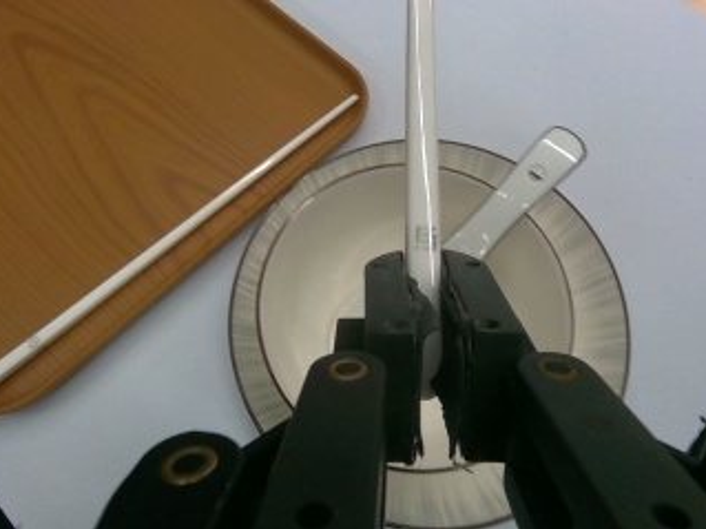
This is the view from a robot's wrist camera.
Operator: Could you tell me how far apart the spot at (98, 507) and the spot at (510, 122) really are? Round it. Say it as you would aloud.
Robot: Twenty-nine centimetres.
Operator: How far away does the spot at (98, 507) sit from the point where this was shot? Round it. Say it as you would aloud.
Robot: Twenty-one centimetres.
Operator: Estimate how far from the lens the spot at (235, 60) is. Round it. Say it as you would aloud.
Robot: Thirty centimetres.
Operator: Check whether the distance from the camera to the spot at (67, 240) exceeds 20 centimetres.
Robot: Yes.
Operator: What's the distance from my viewpoint to the spot at (7, 83)? Round it. Say it as you would aloud.
Robot: Twenty-nine centimetres.
Operator: Need depth of the spot at (505, 253) from the camera. Round it. Say it as you would aloud.
Robot: Twenty centimetres.
Operator: 14 centimetres: is the spot at (510, 122) farther than that from the camera?
Robot: Yes.
